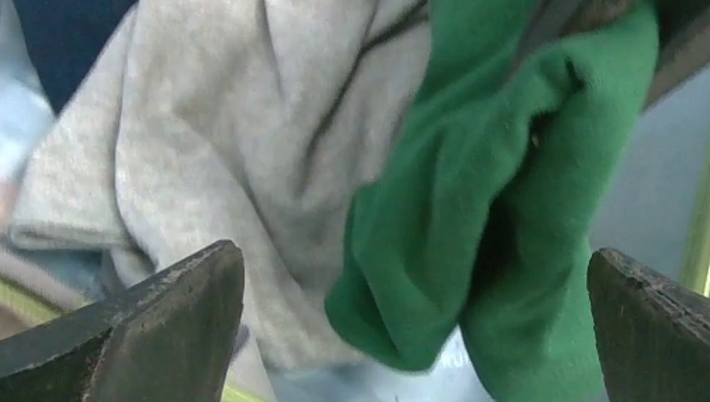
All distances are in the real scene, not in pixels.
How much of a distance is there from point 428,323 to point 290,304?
8.6cm

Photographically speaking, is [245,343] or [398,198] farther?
[245,343]

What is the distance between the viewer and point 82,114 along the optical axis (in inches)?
9.50

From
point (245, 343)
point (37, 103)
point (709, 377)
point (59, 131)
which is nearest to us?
point (709, 377)

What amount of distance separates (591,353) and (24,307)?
0.487 feet

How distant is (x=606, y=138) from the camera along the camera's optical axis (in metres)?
0.109

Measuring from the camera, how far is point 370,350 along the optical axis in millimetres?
203

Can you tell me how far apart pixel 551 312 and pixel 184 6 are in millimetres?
202

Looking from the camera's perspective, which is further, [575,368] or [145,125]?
[145,125]

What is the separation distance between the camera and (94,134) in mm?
240

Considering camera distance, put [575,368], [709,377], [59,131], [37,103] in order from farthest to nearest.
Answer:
[37,103] → [59,131] → [575,368] → [709,377]

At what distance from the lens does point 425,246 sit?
149mm

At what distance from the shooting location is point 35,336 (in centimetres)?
9.5

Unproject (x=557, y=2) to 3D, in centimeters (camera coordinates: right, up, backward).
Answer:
(4.5, 4.4, -12.9)

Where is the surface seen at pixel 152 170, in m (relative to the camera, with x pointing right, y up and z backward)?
(-0.076, 0.012, -0.241)

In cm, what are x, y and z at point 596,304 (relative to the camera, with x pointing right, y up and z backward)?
(5.6, -2.4, -13.6)

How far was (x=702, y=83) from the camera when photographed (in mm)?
316

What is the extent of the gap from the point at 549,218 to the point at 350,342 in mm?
99

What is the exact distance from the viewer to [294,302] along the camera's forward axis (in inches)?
9.62

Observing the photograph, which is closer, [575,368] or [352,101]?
[575,368]

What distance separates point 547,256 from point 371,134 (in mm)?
148

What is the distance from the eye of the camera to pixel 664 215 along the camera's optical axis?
0.279 meters

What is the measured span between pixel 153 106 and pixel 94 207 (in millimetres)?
47
